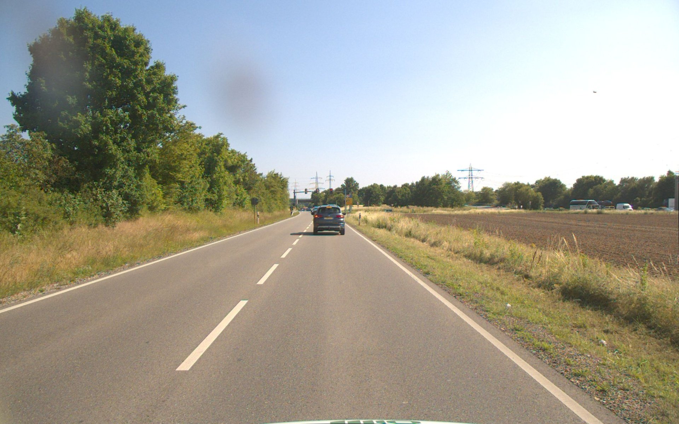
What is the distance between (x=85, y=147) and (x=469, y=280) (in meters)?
16.6

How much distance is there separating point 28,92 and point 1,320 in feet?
64.8

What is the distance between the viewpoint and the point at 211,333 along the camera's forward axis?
6812 mm

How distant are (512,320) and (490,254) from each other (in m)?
8.87

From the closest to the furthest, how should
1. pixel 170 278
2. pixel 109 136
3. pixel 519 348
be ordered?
pixel 519 348, pixel 170 278, pixel 109 136

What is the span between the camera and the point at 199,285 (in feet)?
36.2

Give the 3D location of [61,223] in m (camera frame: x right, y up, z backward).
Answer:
(-9.35, -0.46, -18.80)

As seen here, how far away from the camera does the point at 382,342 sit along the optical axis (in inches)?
258

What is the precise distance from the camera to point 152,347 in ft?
20.3

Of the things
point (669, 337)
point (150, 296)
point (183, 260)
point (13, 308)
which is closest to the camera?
point (669, 337)

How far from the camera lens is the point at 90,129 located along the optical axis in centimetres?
2173

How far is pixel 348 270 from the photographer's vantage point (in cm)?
1407

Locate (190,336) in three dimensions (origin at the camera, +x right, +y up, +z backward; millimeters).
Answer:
(-1830, -1442, -6748)

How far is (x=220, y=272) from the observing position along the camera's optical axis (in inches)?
524

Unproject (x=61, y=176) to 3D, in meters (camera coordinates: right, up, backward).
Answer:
(-10.61, 1.15, -21.36)

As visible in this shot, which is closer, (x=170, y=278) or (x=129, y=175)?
(x=170, y=278)

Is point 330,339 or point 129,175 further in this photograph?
point 129,175

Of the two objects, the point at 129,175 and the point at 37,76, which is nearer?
the point at 37,76

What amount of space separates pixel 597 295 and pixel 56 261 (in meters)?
11.2

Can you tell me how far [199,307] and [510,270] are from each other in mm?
8531

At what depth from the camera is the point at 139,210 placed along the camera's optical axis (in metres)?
25.9

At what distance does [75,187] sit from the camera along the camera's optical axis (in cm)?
2229

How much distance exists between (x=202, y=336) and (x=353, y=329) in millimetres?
1844
